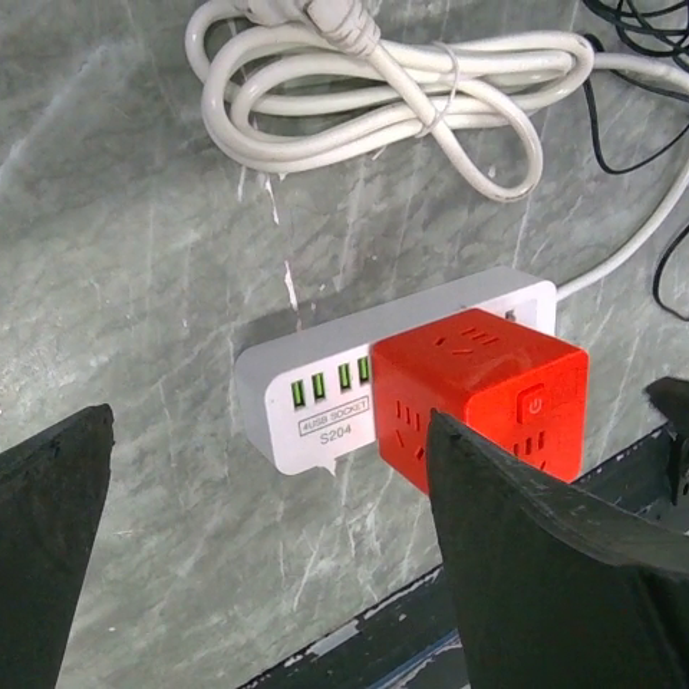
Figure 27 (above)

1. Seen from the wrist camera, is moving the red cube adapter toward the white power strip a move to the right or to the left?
left
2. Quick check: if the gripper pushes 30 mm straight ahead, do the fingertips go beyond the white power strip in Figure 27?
no
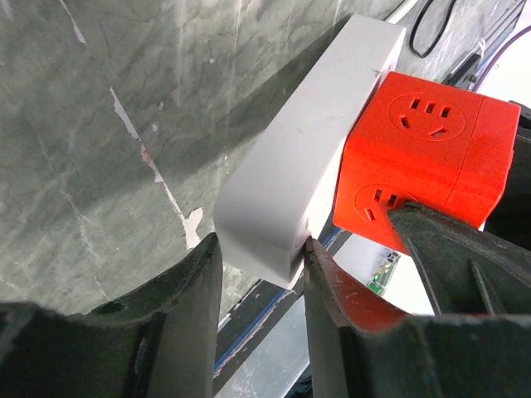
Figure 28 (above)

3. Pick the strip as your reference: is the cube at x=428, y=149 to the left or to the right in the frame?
right
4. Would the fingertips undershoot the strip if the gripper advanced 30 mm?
no
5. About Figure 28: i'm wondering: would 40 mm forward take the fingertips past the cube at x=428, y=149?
yes
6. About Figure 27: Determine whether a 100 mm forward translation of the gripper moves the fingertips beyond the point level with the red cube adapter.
yes
